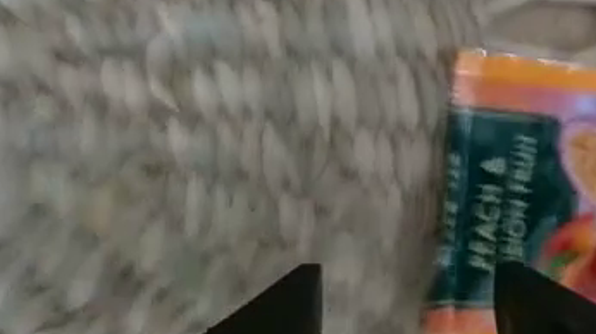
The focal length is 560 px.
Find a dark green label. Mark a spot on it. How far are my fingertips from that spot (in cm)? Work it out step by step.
Where the fingertips would meet: pixel (413, 290), depth: about 11.0 cm
Dark green label: pixel (509, 204), depth: about 10.9 cm
Forward = object depth - fingertip depth = 10.9 - 11.0 = -0.1 cm
Right of the fingertips: about 1.9 cm
Down from the fingertips: about -1.7 cm
Total distance = sqrt(forward^2 + right^2 + down^2) = sqrt((-0.1)^2 + 1.9^2 + (-1.7)^2) = 2.6 cm
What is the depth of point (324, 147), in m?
0.107
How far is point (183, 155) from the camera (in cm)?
10.2
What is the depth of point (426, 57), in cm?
11.0
